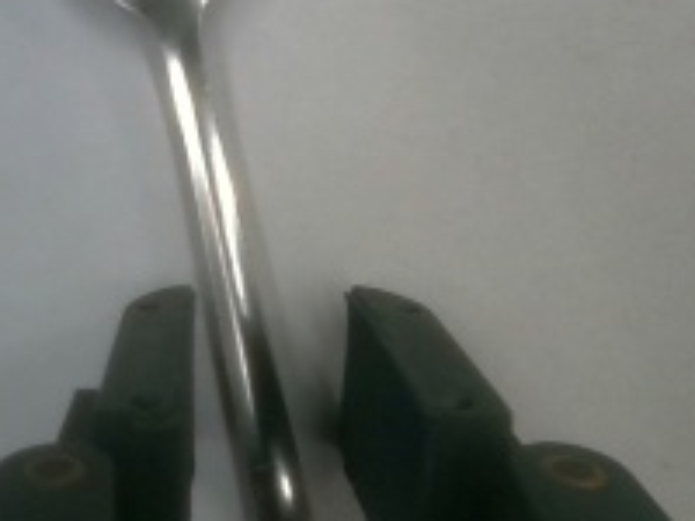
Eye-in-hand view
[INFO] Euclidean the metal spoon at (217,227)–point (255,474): 3.7 centimetres
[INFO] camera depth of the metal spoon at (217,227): 11.1 centimetres
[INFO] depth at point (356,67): 11.7 centimetres
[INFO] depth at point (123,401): 6.9 centimetres
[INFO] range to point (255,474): 10.9 centimetres
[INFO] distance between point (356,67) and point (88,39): 4.1 centimetres
